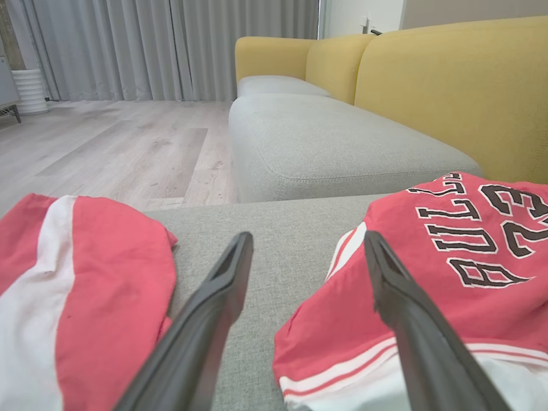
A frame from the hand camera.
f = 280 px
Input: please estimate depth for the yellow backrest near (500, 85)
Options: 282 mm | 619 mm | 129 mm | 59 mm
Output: 619 mm
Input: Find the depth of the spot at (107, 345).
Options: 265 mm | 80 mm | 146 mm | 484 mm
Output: 146 mm
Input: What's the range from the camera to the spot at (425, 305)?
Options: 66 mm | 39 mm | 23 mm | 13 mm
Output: 66 mm
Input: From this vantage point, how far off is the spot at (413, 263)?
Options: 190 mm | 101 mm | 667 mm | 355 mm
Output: 190 mm
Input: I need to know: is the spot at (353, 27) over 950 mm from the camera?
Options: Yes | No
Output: Yes
